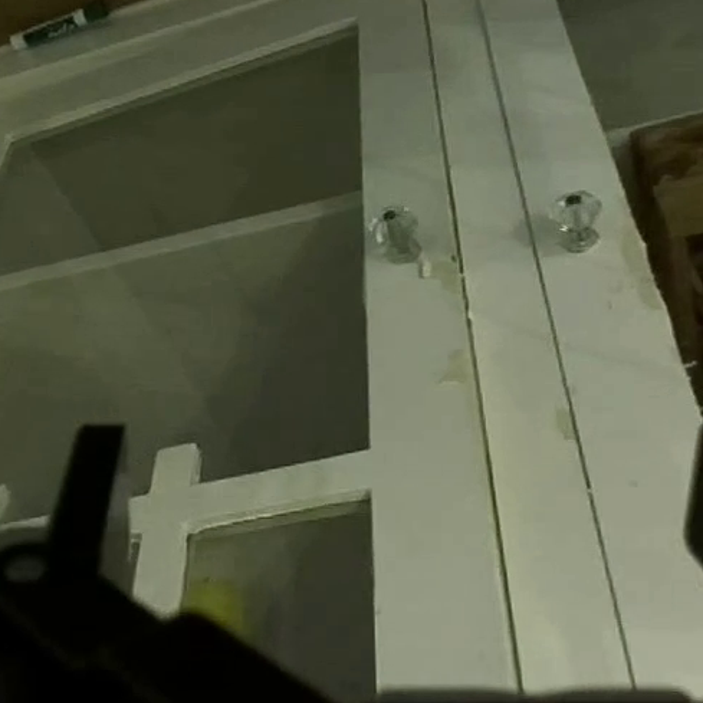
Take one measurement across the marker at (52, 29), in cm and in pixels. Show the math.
Real size ≈ 11.2 cm
Edges: (13, 46), (107, 7)
Size in the image = √((107 − 13)² + (46 − 7)²) = 102 px
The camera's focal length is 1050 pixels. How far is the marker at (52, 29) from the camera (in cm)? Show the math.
Depth = focal length × real size / size in the image = 1050 × 11.2 / 102 = 115.3 cm
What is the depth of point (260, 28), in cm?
101.6
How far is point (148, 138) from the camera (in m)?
1.026
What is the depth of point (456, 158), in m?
0.760
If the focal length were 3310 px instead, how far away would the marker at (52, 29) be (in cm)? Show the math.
Depth = focal length × real size / size in the image = 3310 × 11.2 / 102 = 363.5 cm
